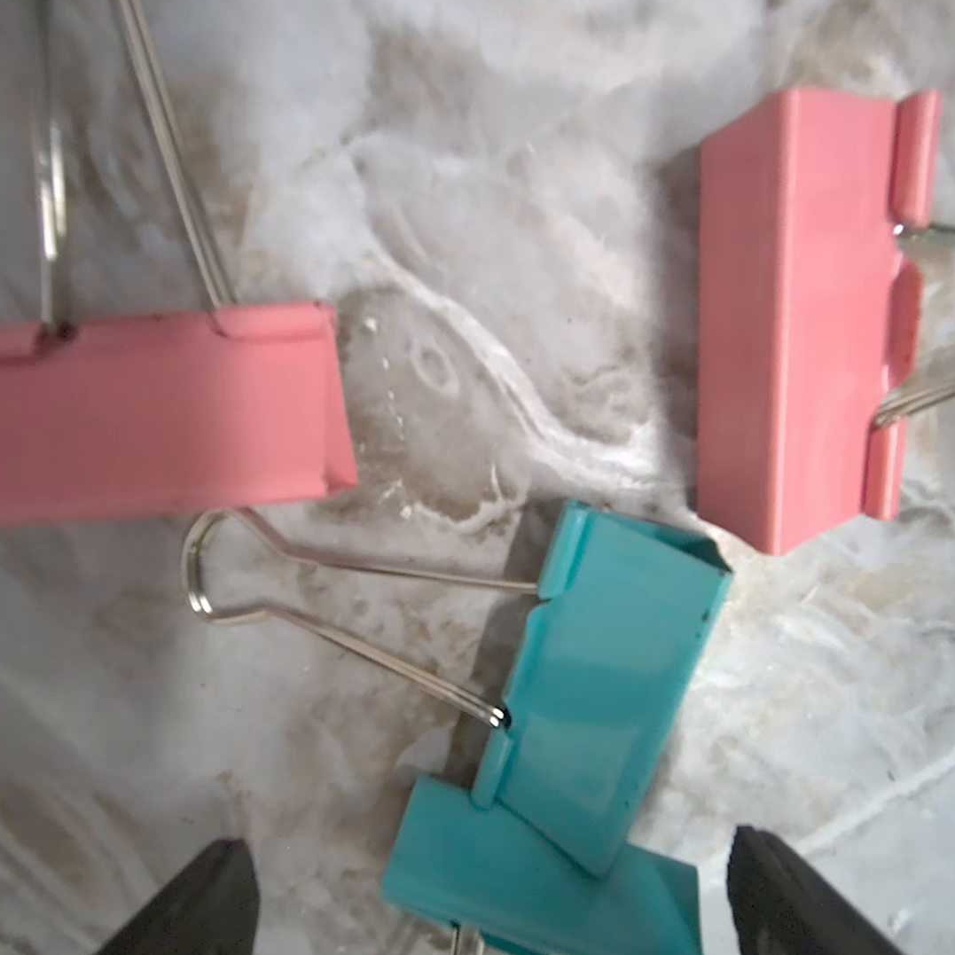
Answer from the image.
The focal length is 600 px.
From the gripper's perspective, how far above or below its aim is the teal binder clip at pixel (630, 589)?
(A) down 0.041 m
(B) up 0.041 m
Answer: (B)
What's the camera depth reading for the teal binder clip at pixel (630, 589)?
(A) 0.087 m
(B) 0.042 m
Answer: (A)
Give the horizontal offset in the image from the fingertips to the teal binder clip at pixel (630, 589).
Answer: right 0.020 m
